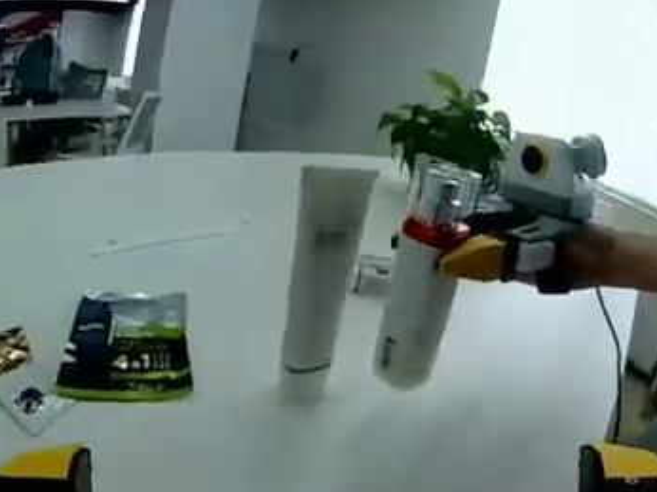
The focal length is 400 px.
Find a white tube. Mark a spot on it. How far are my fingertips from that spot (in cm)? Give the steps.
Where the fingertips would meet: pixel (330, 425), depth ≈ 12.4 cm
White tube: pixel (333, 211), depth ≈ 25.4 cm
Forward = object depth − fingertip depth = 25.4 − 12.4 = 13.0 cm
Right of the fingertips ≈ -0.1 cm
Down from the fingertips ≈ -8.8 cm
Straight-line distance = √(forward² + right² + down²) = √(13.0² + (-0.1)² + (-8.8)²) = 15.7 cm
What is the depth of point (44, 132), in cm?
258.0
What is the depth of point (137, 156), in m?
0.96
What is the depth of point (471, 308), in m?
0.53
